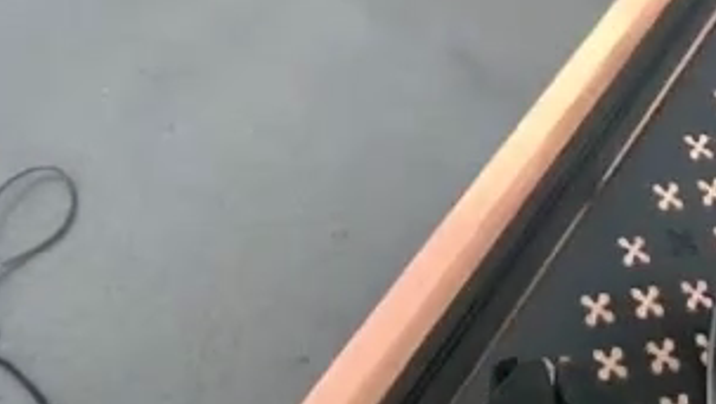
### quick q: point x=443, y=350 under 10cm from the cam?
No

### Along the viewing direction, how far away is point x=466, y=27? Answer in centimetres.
137.2cm

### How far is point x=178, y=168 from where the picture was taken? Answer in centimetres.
121.0cm

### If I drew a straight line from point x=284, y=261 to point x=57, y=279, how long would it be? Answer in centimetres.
30.5cm

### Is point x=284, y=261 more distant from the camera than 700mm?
Yes

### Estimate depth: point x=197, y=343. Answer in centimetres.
109.7cm

